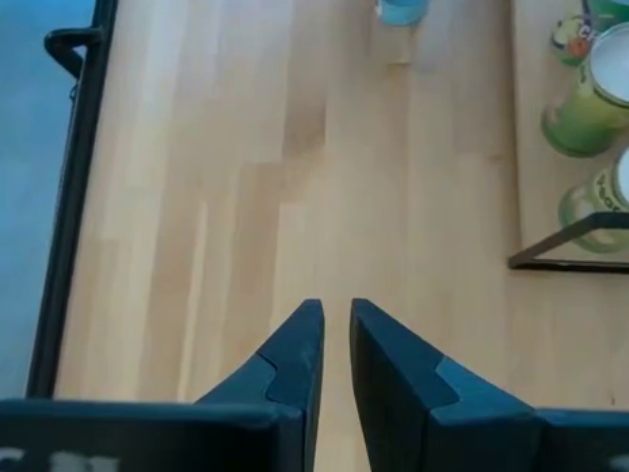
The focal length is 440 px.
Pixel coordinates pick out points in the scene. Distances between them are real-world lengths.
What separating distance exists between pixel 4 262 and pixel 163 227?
1232mm

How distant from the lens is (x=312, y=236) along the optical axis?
0.478m

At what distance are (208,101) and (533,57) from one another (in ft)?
1.175

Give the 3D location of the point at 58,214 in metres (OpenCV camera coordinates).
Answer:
(-0.301, -0.025, 0.501)

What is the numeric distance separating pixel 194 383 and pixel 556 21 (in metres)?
0.527

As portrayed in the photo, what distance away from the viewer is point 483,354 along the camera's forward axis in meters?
0.432

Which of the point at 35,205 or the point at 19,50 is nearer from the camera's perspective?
the point at 35,205

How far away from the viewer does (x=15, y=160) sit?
1.471 metres

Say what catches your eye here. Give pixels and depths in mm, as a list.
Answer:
- cans (624, 83): 334 mm

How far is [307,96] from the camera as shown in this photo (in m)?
0.516

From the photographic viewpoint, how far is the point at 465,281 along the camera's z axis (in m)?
0.450

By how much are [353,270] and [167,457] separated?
0.433 meters

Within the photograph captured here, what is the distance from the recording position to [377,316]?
9.4cm

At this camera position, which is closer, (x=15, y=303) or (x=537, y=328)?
(x=537, y=328)

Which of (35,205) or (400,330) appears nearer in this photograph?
(400,330)

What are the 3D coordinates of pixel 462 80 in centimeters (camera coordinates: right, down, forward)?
(16.5, -17.4, 50.0)

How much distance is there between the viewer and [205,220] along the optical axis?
0.495 m

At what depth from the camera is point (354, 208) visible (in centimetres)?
48.0
